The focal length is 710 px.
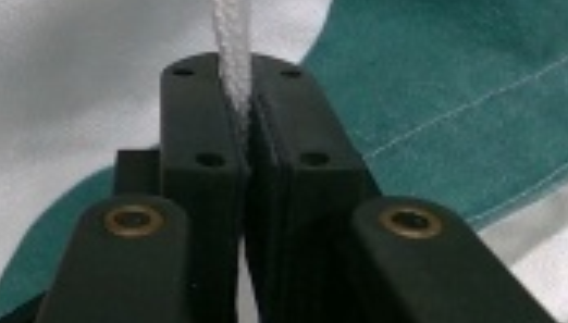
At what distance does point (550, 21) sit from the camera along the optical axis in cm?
18.2

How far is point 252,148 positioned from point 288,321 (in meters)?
0.025

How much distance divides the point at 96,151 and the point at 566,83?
114 millimetres

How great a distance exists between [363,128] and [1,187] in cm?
8.7

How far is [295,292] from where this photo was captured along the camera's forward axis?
0.286ft

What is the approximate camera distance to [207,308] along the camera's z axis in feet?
0.281

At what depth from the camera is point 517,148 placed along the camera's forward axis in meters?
0.170

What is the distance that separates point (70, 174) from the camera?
0.556ft

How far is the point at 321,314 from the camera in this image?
88 millimetres

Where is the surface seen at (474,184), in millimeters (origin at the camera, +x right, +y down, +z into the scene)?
(42, 5, 166)

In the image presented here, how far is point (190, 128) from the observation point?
0.305ft

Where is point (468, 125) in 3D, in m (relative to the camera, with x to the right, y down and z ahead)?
(0.042, -0.009, 0.172)

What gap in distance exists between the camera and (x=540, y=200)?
16.8 cm

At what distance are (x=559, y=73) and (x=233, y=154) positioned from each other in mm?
118

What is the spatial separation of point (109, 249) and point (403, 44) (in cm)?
12.3

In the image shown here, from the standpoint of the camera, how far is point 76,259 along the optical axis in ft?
0.223

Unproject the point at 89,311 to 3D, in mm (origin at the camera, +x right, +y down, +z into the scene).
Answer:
(-17, 13, 62)
